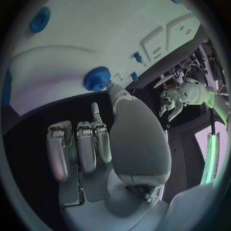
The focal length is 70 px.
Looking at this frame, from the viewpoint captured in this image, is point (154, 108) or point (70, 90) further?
point (154, 108)

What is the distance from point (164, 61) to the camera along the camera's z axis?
20.3 cm

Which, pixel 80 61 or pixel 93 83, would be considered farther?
pixel 93 83

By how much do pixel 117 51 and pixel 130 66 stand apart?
0.257 feet

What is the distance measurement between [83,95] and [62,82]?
0.277 feet

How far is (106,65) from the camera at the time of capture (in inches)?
4.55

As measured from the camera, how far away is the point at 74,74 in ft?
0.293

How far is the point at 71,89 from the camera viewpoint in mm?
116

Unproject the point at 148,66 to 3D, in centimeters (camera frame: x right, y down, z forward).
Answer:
(14.1, -15.6, 21.1)

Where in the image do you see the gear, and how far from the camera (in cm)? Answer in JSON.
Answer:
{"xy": [98, 78], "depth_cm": 11.5}

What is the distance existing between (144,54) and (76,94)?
19.2cm

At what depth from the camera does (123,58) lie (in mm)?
117

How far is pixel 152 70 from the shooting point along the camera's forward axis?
263 mm

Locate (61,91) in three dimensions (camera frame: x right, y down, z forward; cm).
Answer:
(-10.2, -3.8, 9.9)

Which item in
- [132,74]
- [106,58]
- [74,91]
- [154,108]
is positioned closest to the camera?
[106,58]

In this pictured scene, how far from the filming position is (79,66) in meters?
0.083

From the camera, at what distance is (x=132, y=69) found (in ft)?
0.587

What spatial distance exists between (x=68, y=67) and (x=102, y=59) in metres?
0.056
